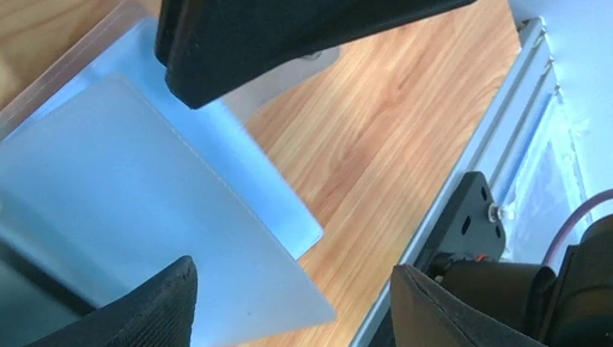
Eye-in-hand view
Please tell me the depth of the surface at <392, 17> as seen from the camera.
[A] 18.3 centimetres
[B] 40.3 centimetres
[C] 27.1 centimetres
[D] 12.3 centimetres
D

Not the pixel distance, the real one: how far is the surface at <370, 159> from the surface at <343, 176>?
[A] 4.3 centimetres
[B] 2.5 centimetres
B

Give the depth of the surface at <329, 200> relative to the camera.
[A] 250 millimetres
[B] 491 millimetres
A

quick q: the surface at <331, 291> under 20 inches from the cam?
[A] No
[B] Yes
B

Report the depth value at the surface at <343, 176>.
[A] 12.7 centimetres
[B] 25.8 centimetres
B

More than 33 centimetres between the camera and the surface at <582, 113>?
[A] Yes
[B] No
A

